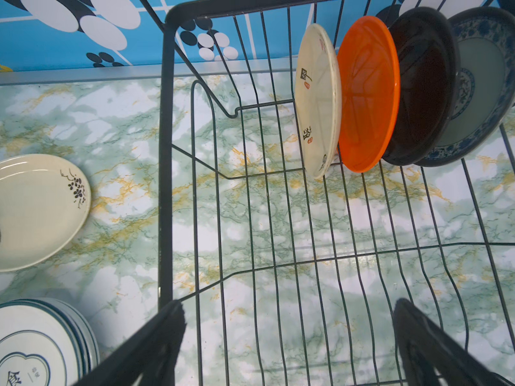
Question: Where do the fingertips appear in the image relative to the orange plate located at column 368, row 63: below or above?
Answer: below

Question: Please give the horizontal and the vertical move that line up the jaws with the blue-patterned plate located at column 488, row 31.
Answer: 0.191 m to the right and 0.122 m up

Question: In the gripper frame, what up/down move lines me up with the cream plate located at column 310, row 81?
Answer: 0.080 m up

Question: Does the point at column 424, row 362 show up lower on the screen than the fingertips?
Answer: yes

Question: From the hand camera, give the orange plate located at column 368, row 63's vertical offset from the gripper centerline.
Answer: 0.097 m up

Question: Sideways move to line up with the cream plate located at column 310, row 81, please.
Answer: 0.032 m to the right

